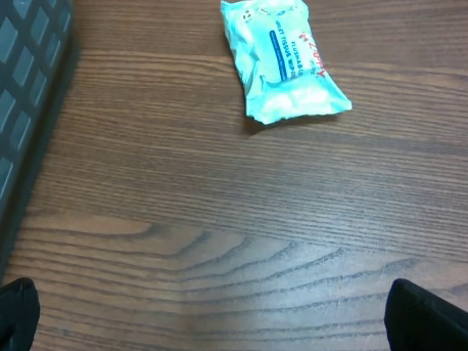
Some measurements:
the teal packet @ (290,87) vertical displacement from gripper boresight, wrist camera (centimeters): up: 2.5
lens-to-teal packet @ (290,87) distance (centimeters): 25.0
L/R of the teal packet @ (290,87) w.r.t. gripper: right
